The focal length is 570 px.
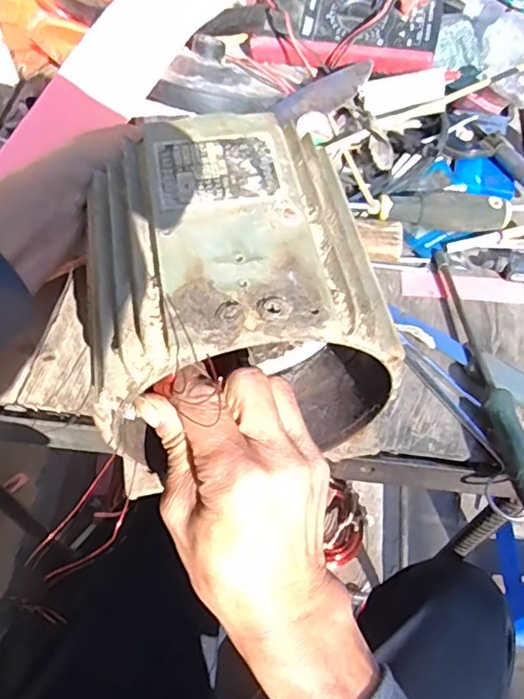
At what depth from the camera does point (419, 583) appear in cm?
53.5

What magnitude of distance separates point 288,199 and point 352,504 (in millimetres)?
704

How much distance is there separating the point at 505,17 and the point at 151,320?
540mm

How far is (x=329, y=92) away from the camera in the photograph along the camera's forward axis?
0.520m

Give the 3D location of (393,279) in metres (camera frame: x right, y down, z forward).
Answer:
(0.112, -0.059, 0.479)

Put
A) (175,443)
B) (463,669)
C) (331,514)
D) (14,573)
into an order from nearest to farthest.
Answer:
(175,443) < (463,669) < (14,573) < (331,514)

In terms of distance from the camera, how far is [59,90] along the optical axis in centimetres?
48.8

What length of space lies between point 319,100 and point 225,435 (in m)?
0.373

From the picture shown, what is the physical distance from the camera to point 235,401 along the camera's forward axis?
277 millimetres

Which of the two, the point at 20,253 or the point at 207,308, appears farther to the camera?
the point at 20,253

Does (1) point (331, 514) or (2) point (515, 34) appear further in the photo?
(1) point (331, 514)

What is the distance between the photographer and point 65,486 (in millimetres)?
867

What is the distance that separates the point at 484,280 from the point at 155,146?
11.83 inches

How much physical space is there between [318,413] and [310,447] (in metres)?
0.090

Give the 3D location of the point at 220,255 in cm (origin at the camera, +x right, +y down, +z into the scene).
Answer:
(-1.9, -4.4, 26.8)

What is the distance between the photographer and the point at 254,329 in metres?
0.245

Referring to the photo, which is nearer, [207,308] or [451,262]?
[207,308]

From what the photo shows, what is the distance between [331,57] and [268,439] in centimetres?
44.2

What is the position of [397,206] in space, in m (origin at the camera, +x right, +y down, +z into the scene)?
(0.116, -0.122, 0.483)

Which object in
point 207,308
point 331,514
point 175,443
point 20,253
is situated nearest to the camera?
point 207,308

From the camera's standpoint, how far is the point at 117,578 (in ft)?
1.643

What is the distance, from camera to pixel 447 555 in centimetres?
57.9

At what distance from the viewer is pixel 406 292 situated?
1.544 ft
